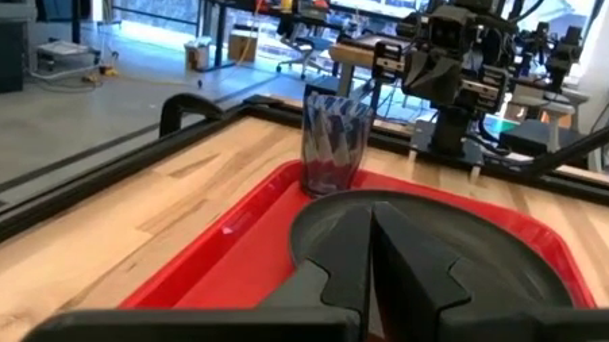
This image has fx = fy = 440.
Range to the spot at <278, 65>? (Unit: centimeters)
471.3 cm
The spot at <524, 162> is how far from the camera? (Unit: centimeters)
71.2 cm
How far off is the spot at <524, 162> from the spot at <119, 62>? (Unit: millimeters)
4440 mm
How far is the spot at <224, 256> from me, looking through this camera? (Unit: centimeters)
40.6 cm
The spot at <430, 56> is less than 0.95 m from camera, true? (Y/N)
Y
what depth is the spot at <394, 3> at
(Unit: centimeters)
425.6 cm
